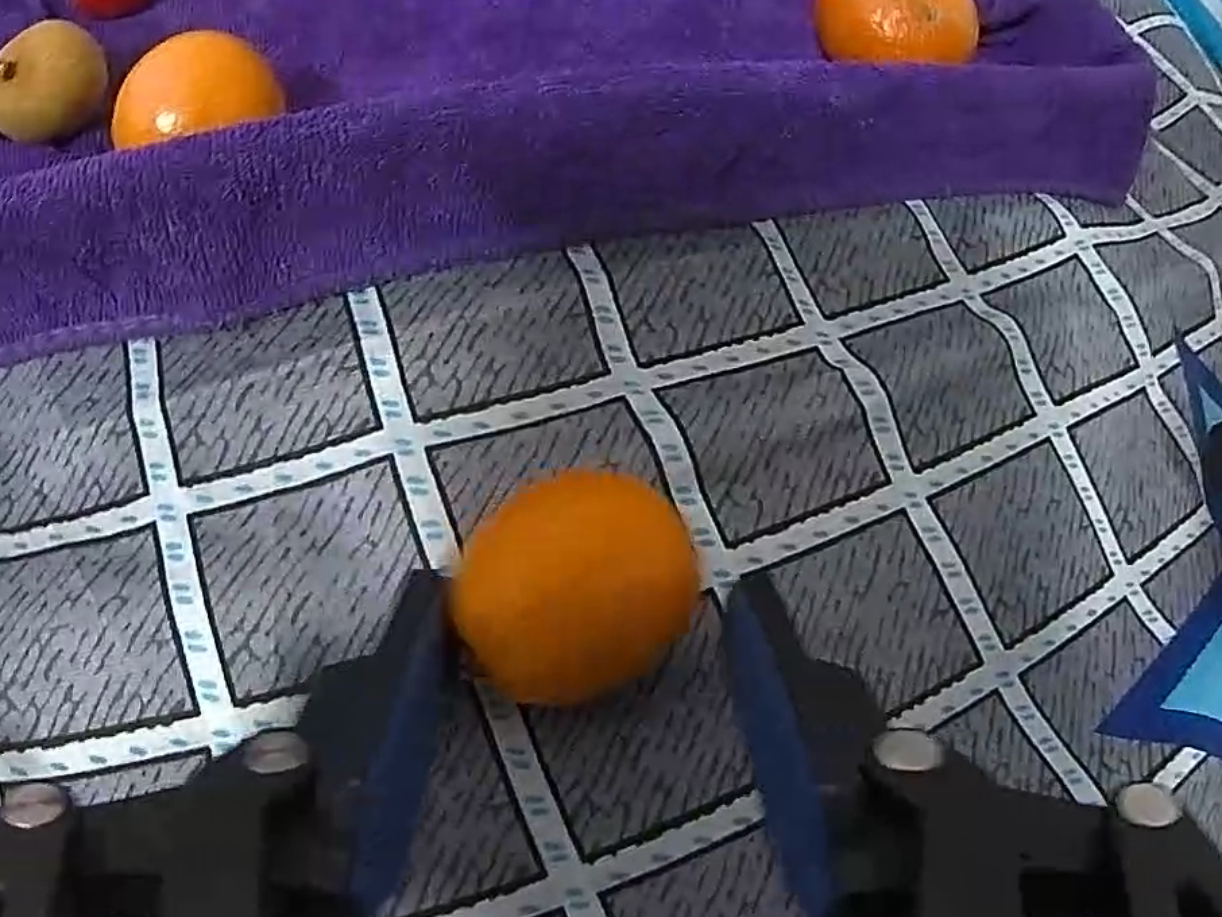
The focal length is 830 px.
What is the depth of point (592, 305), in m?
0.156
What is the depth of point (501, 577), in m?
0.107
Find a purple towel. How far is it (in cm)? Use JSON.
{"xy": [524, 34], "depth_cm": 18.3}
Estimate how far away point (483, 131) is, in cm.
12.9
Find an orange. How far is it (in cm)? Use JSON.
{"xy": [576, 581], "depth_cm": 10.4}
